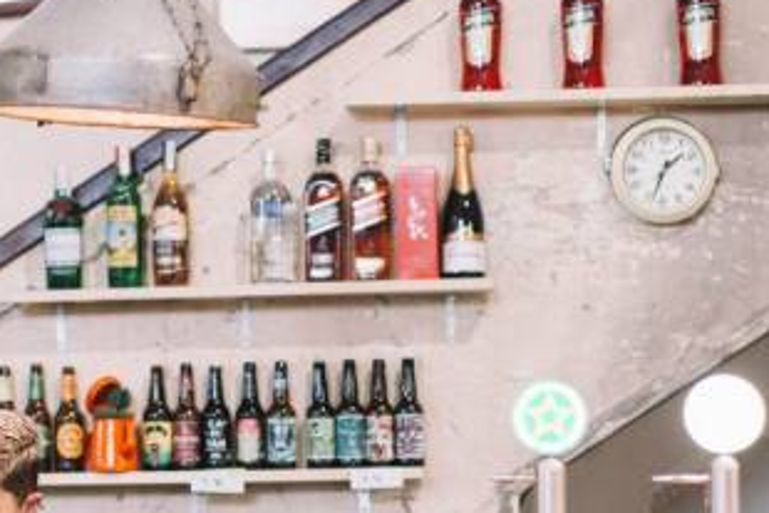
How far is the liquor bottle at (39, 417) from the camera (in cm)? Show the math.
Edges: (30, 364), (46, 471)
Physical span ~ 28.2 cm
Apparent span = sqrt((46 - 30)**2 + (471 - 364)**2) = 108 px
Focal length ~ 2070 px
Distance = focal length * physical span / apparent span = 2070 * 28.2 / 108 = 540.5 cm
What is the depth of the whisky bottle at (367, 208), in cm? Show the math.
Edges: (369, 137), (372, 280)
Physical span ~ 36.4 cm
Apparent span = sqrt((372 - 369)**2 + (280 - 137)**2) = 143 px
Distance = focal length * physical span / apparent span = 2070 * 36.4 / 143 = 526.9 cm
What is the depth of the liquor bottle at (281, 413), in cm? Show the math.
Edges: (281, 359), (281, 468)
Physical span ~ 27.8 cm
Apparent span = 468 - 359 = 109 px
Distance = focal length * physical span / apparent span = 2070 * 27.8 / 109 = 527.9 cm
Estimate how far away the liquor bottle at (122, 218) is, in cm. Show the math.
Edges: (122, 149), (124, 288)
Physical span ~ 36.1 cm
Apparent span = sqrt((124 - 122)**2 + (288 - 149)**2) = 139 px
Distance = focal length * physical span / apparent span = 2070 * 36.1 / 139 = 537.6 cm
